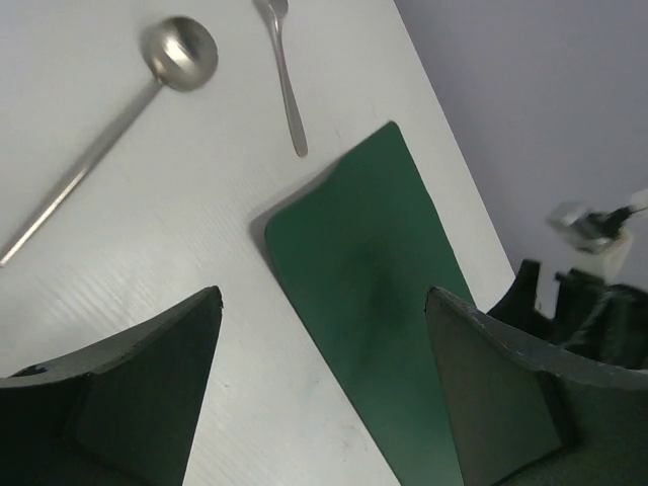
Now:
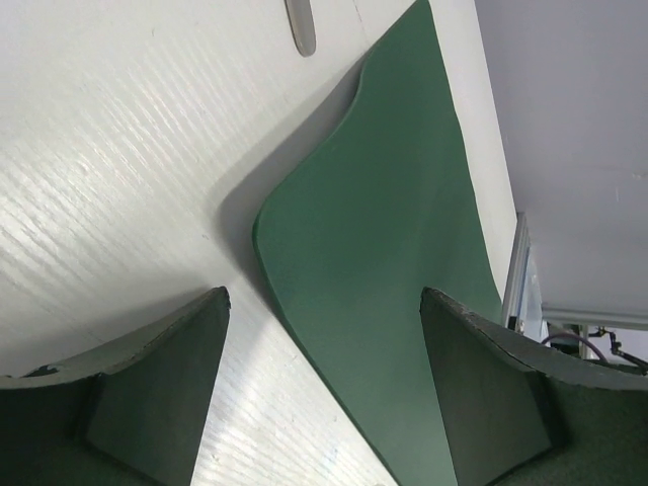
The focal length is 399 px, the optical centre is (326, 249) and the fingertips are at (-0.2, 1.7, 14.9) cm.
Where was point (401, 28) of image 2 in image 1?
[372, 141]
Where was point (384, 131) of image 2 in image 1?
[356, 197]
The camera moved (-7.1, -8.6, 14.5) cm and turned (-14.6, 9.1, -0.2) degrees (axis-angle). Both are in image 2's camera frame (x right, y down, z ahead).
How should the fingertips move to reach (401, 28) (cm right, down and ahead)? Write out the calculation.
In image 1: (372, 141)
Lens distortion: small
Without the rotation = (372, 141) rotated by (14.6, -9.1, 0.2) degrees = (310, 22)
Disparity in x = 310 - 401 = -91 px
Pixels from centre = 310 - 326 = -16 px
Depth = (focal length * move right - pixels from centre * move ahead) / disparity = (399 * (-7.1) - (-16) * 14.5) / (-91) = (-2832.9 - (-232)) / (-91) = -2600.9 / (-91) = 28.6 cm
Right of the camera: about 5.5 cm
Down from the camera: about -16.0 cm
Offset = (right, down, depth) - fingertips = (5.5, -16.0, 28.6) - (-0.2, 1.7, 14.9) = (5.7, -17.7, 13.7) cm
If I closed now, would that point be between the fingertips? no
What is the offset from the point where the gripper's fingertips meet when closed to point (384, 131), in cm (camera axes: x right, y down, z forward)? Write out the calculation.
In image 1: (356, 197)
Lens distortion: small
Without the rotation = (356, 197) rotated by (14.6, -9.1, 0.2) degrees = (292, 87)
Disparity in x = 292 - 384 = -92 px
Pixels from centre = 292 - 326 = -34 px
Depth = (focal length * move right - pixels from centre * move ahead) / disparity = (399 * (-7.1) - (-34) * 14.5) / (-92) = (-2832.9 - (-493)) / (-92) = -2339.9 / (-92) = 25.4 cm
Right of the camera = (x - centre x) * depth / focal length = (384 - 326) * 25.4 / 399 = 3.7 cm
Down from the camera = (y - centre y) * depth / focal length = (131 - 249) * 25.4 / 399 = -7.5 cm
Offset = (right, down, depth) - fingertips = (3.7, -7.5, 25.4) - (-0.2, 1.7, 14.9) = (3.9, -9.2, 10.5) cm
If I closed now, would that point be between the fingertips? no
